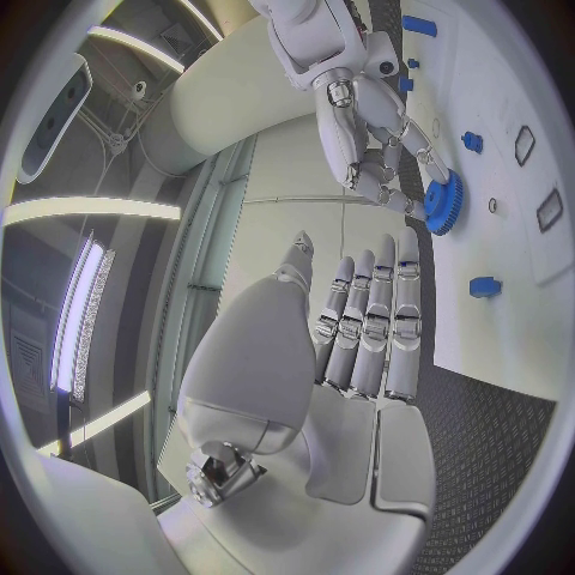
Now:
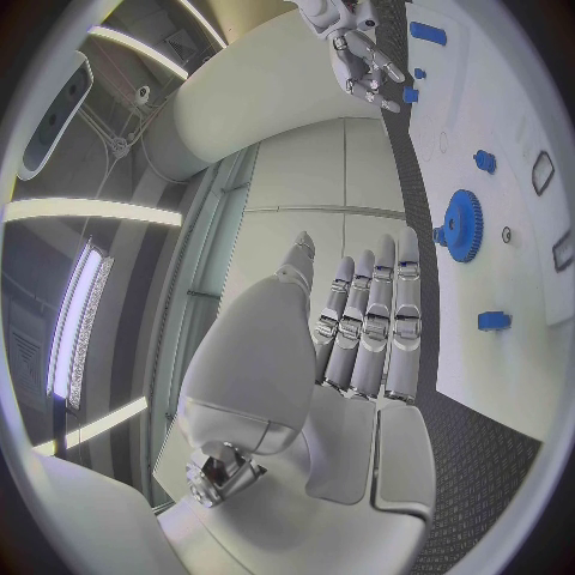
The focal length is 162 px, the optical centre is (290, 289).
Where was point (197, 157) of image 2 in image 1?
[194, 150]
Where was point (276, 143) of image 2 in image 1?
[274, 134]
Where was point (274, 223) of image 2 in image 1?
[273, 214]
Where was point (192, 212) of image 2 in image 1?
[190, 205]
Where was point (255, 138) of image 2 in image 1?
[253, 130]
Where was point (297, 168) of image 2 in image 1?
[295, 159]
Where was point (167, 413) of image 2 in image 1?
[169, 407]
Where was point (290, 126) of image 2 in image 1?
[288, 117]
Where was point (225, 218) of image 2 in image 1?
[224, 211]
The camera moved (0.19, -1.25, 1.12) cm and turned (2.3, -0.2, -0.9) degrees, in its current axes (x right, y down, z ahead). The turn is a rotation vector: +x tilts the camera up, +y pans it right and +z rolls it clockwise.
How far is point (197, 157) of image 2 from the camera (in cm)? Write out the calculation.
Match in image 1: (194, 150)
Lens distortion: too large to triangulate
Estimated depth ≈ 117.6 cm
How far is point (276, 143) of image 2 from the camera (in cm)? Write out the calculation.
Match in image 1: (274, 134)
Lens distortion: too large to triangulate
Estimated depth ≈ 125.3 cm
